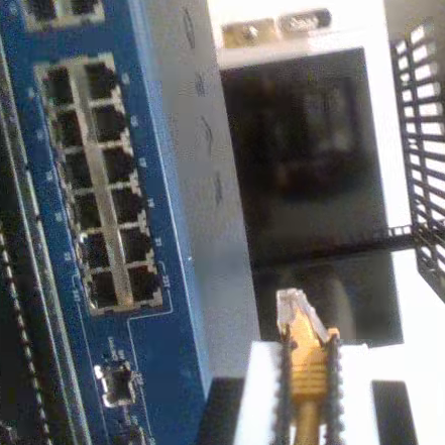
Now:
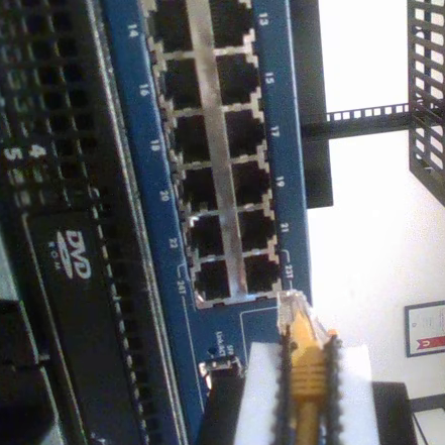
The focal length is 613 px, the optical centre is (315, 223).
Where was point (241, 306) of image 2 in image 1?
[128, 313]
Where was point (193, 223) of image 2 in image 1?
[82, 239]
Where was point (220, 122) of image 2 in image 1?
[98, 155]
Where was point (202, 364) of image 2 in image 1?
[98, 367]
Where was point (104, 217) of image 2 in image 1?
[4, 228]
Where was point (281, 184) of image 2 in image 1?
[151, 204]
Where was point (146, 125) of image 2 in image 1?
[42, 160]
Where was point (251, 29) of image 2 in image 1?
[117, 86]
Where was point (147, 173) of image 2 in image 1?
[44, 198]
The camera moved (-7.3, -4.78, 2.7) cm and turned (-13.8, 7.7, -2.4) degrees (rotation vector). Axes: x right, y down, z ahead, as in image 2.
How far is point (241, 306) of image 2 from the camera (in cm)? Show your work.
In image 1: (128, 313)
Lens distortion: small
With the camera's turn undone = (128, 313) rotated by (13.8, -7.7, 2.4) degrees = (34, 155)
Parallax in x = 34 - 241 = -207 px
Pixels from centre = 34 - 315 = -281 px
Depth = (focal length · move right - pixels from centre · move ahead) / parallax = (613 · (-7.3) - (-281) · 2.7) / (-207) = (-4474.9 - (-758.7)) / (-207) = -3716.2 / (-207) = 18.0 cm
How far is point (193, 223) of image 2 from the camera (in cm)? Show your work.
In image 1: (82, 239)
Lens distortion: small
With the camera's turn undone = (82, 239) rotated by (13.8, -7.7, 2.4) degrees = (-23, 73)
Parallax in x = -23 - 193 = -216 px
Pixels from centre = -23 - 315 = -338 px
Depth = (focal length · move right - pixels from centre · move ahead) / parallax = (613 · (-7.3) - (-338) · 2.7) / (-216) = (-4474.9 - (-912.6)) / (-216) = -3562.3 / (-216) = 16.5 cm
